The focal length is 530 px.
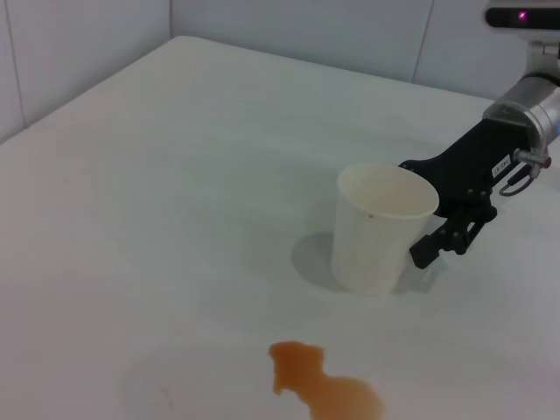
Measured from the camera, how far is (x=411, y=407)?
0.327m

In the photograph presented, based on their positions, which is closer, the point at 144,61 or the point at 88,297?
the point at 88,297

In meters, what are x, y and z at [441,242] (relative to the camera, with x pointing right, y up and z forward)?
(0.120, -0.022, 0.384)

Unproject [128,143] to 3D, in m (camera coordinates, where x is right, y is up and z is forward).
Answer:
(-0.149, 0.071, 0.546)

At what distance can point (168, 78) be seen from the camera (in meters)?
0.701

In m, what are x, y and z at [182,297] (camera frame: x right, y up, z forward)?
(-0.065, -0.060, 0.377)

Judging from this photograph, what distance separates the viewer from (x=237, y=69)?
2.508ft

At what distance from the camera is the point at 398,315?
39.2cm

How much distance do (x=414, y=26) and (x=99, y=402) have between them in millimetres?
677

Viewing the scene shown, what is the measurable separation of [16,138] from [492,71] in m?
0.639

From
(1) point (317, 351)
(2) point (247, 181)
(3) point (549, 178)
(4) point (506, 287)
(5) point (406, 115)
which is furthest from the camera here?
(5) point (406, 115)

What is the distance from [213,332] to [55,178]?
0.223 m

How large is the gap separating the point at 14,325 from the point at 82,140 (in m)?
0.248

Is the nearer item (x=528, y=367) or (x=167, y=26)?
(x=528, y=367)

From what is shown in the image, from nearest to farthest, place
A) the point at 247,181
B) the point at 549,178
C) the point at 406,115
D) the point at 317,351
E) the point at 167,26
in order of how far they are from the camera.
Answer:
the point at 317,351, the point at 247,181, the point at 549,178, the point at 406,115, the point at 167,26

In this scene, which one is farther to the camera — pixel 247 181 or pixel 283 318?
pixel 247 181

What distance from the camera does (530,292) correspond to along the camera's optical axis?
17.14 inches

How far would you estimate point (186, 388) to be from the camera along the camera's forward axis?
1.036 feet

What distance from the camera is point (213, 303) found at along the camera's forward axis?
0.376 metres

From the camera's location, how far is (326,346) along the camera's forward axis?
35.8 centimetres

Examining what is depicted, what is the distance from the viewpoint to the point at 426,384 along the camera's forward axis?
0.344m

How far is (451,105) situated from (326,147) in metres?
0.264

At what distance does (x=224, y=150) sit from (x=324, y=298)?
0.754 feet
